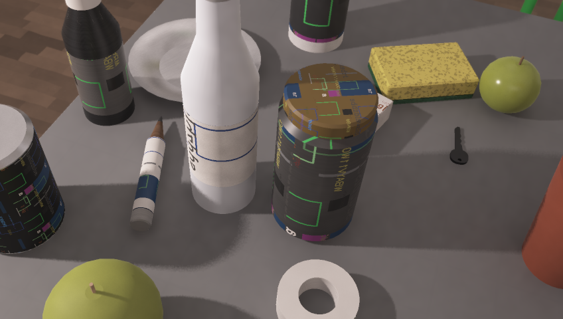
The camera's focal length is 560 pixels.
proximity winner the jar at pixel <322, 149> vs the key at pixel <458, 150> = jar
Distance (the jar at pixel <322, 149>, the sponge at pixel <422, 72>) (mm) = 264
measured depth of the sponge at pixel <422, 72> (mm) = 616
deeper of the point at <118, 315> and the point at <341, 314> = point at <341, 314>
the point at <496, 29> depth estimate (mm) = 726
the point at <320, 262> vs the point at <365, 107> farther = point at <320, 262>
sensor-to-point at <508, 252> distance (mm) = 503
